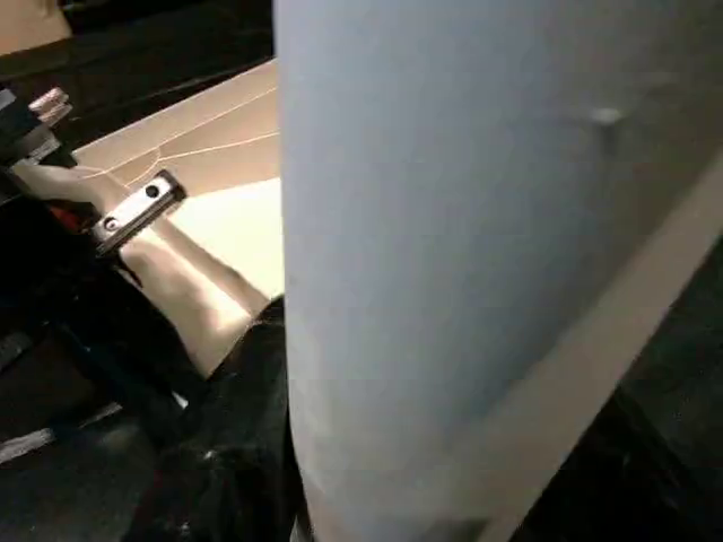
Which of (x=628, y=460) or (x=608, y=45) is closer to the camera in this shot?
(x=608, y=45)

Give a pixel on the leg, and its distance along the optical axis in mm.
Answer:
(473, 247), 46 mm

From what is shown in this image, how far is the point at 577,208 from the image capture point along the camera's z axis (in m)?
0.04

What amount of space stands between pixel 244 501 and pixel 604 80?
6.6 centimetres

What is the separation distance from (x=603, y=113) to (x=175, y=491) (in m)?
0.07

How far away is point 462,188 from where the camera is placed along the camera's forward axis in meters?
0.04

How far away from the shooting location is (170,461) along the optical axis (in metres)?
0.06

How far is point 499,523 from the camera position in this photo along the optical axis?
0.231 feet

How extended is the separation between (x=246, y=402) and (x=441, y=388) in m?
0.03

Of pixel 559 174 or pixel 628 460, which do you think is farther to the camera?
pixel 628 460

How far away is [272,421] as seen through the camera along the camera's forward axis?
2.67 inches

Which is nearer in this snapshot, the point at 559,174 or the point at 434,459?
the point at 559,174

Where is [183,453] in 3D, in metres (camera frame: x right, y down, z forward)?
(-0.026, 0.025, 0.063)

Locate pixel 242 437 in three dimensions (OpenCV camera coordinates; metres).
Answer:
(-0.018, 0.024, 0.065)

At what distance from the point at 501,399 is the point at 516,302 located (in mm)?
15

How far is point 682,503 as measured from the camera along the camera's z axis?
0.195 feet

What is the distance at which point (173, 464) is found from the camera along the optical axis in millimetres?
62

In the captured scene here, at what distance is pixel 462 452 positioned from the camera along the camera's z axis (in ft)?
0.20
